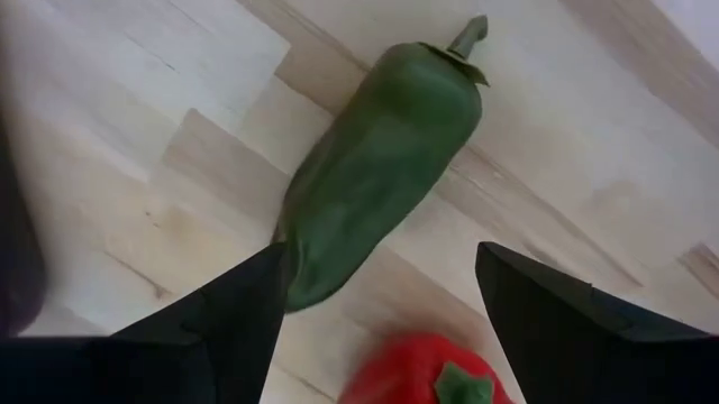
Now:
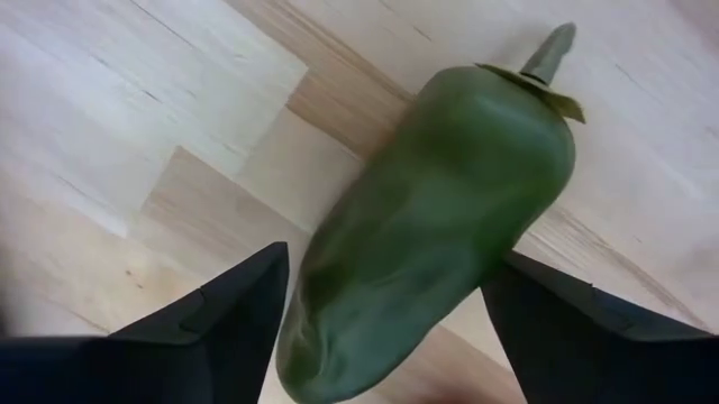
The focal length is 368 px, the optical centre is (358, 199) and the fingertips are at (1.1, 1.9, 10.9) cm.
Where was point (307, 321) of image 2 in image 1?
[287, 235]
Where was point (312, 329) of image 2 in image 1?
[292, 241]
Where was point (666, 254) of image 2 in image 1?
[572, 195]
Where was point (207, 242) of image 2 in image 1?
[210, 186]
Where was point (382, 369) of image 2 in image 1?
[345, 273]
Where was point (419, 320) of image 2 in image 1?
[371, 229]
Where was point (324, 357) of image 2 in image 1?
[300, 264]
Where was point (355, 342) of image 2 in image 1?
[324, 250]
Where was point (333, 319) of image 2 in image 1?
[306, 233]
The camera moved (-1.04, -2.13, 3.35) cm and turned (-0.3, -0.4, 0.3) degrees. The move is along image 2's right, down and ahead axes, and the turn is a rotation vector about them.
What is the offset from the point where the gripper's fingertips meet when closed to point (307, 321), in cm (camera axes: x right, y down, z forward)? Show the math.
Same point in image 1: (287, 235)
Lens distortion: small
Corrected for the turn = (287, 235) rotated by (0.3, 0.4, -0.3) degrees = (290, 233)
Shift in y = 233 - 321 = -88 px
Pixels from centre = 233 - 199 = 34 px
Depth = (focal length * move down - pixels from centre * move ahead) / shift = (368 * (-2.13) - 34 * 3.35) / (-88) = (-783.84 - 113.9) / (-88) = -897.74 / (-88) = 10.2 cm
Right of the camera = (x - centre x) * depth / focal length = (307 - 358) * 10.2 / 368 = -1.4 cm
Down from the camera = (y - centre y) * depth / focal length = (321 - 199) * 10.2 / 368 = 3.4 cm
From the fingertips = (right, down, depth) - fingertips = (-1.4, 3.4, 10.2) - (1.1, 1.9, 10.9) = (-2.5, 1.5, -0.7) cm
Would closing now pinch that exact spot? maybe
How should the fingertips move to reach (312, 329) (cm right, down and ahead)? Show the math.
Same point in image 1: (292, 241)
Lens distortion: small
Corrected for the turn = (292, 241) rotated by (0.3, 0.4, -0.3) degrees = (295, 239)
Shift in y = 239 - 329 = -90 px
Pixels from centre = 239 - 199 = 40 px
Depth = (focal length * move down - pixels from centre * move ahead) / shift = (368 * (-2.13) - 40 * 3.35) / (-90) = (-783.84 - 134) / (-90) = -917.84 / (-90) = 10.2 cm
Right of the camera = (x - centre x) * depth / focal length = (312 - 358) * 10.2 / 368 = -1.3 cm
Down from the camera = (y - centre y) * depth / focal length = (329 - 199) * 10.2 / 368 = 3.6 cm
From the fingertips = (right, down, depth) - fingertips = (-1.3, 3.6, 10.2) - (1.1, 1.9, 10.9) = (-2.4, 1.7, -0.7) cm
Would closing now pinch that exact spot? maybe
